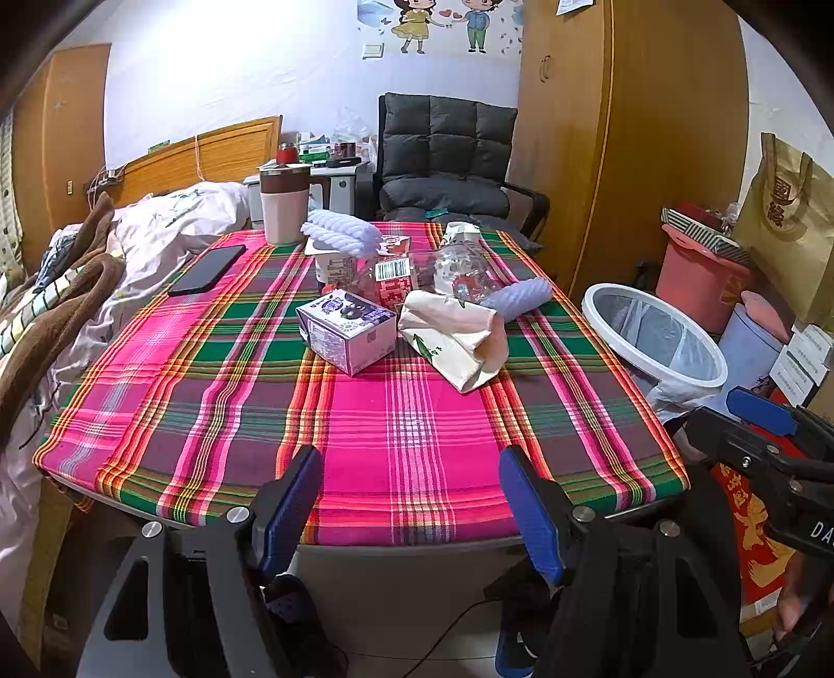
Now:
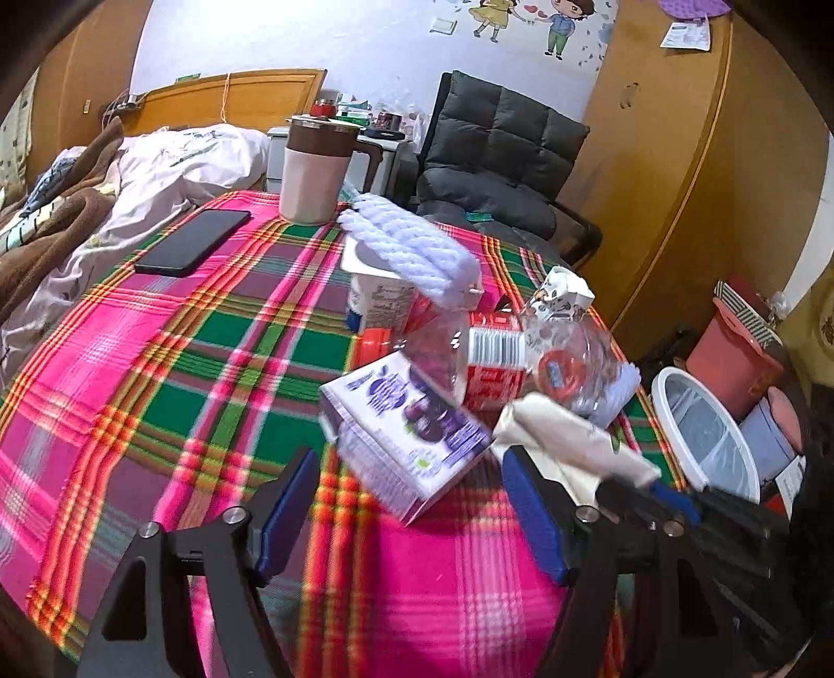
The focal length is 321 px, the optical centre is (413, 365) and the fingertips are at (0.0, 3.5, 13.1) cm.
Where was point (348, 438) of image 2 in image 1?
[311, 330]
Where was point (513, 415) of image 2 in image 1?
[407, 306]
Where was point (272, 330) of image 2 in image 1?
[271, 305]
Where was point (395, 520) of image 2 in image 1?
[346, 375]
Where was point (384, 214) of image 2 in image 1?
[325, 218]
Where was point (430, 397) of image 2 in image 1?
[356, 302]
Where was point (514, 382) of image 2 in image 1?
[406, 285]
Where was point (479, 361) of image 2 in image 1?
[383, 278]
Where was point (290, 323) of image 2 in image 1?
[282, 300]
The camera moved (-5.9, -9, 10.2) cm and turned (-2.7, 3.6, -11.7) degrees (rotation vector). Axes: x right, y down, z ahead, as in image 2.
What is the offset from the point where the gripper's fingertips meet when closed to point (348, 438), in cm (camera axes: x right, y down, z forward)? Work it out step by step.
Match in image 1: (311, 330)
Lens distortion: small
Without the rotation = (311, 330) rotated by (2.7, -3.6, 11.7) degrees = (299, 291)
Disparity in y = 291 - 438 = -147 px
Pixels from centre = 291 - 365 = -74 px
Depth = (focal length × move down - pixels from centre × move ahead) / disparity = (321 × (-9) - (-74) × 10.2) / (-147) = (-2889 - (-754.8)) / (-147) = -2134.2 / (-147) = 14.5 cm
Right of the camera ≈ -3.1 cm
Down from the camera ≈ 3.4 cm
Offset = (right, down, depth) - fingertips = (-3.1, 3.4, 14.5) - (0.0, 3.5, 13.1) = (-3.1, -0.1, 1.4) cm
Is that point where the fingertips would close? no
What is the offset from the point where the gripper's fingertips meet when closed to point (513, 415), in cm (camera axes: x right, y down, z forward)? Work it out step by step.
Match in image 1: (407, 306)
Lens distortion: small
Without the rotation = (407, 306) rotated by (2.7, -3.6, 11.7) degrees = (401, 288)
Disparity in y = 288 - 415 = -127 px
Pixels from centre = 288 - 365 = -77 px
Depth = (focal length × move down - pixels from centre × move ahead) / disparity = (321 × (-9) - (-77) × 10.2) / (-127) = (-2889 - (-785.4)) / (-127) = -2103.6 / (-127) = 16.6 cm
Right of the camera ≈ 5.3 cm
Down from the camera ≈ 2.7 cm
Offset = (right, down, depth) - fingertips = (5.3, 2.7, 16.6) - (0.0, 3.5, 13.1) = (5.3, -0.8, 3.5) cm
Is that point where the fingertips would close? no
